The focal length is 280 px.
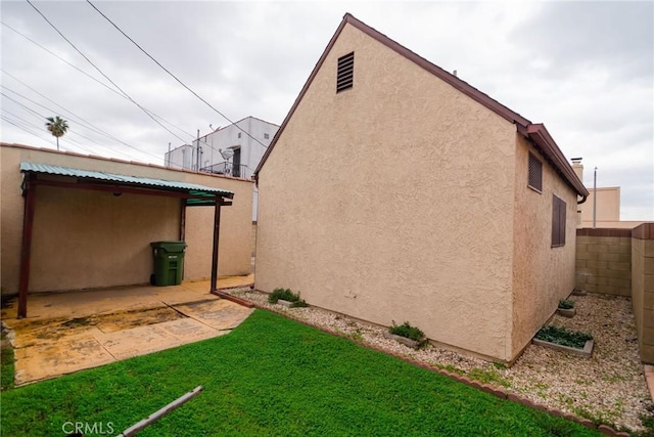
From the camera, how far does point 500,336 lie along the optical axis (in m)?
4.66

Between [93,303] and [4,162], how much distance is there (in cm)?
446

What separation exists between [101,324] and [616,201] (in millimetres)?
41212

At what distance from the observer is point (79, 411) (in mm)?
3121

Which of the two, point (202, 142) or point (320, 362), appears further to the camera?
point (202, 142)

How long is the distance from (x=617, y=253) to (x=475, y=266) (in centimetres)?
1036

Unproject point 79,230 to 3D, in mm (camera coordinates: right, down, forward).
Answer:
(-7729, 382, 8781)

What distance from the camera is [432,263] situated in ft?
17.9

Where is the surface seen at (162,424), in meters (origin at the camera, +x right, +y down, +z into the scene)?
(-1.76, 2.21, 3.03)

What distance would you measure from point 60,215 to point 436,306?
35.1 feet

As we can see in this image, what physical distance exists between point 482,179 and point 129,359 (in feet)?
21.5

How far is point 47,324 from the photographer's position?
5.88 metres

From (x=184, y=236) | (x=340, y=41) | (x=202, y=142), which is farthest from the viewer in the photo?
(x=202, y=142)

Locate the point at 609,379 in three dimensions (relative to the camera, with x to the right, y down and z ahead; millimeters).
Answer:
(4449, 2526, 4434)

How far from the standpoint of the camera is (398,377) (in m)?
4.18

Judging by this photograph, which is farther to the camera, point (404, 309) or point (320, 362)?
point (404, 309)

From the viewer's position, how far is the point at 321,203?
7.75 m

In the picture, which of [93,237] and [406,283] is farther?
[93,237]

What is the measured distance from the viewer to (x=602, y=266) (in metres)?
11.2

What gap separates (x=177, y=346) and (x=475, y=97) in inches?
272

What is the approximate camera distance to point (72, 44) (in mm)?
8930

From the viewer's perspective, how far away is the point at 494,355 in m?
4.69

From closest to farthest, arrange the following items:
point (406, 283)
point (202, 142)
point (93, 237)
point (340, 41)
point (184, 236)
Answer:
point (406, 283), point (340, 41), point (93, 237), point (184, 236), point (202, 142)
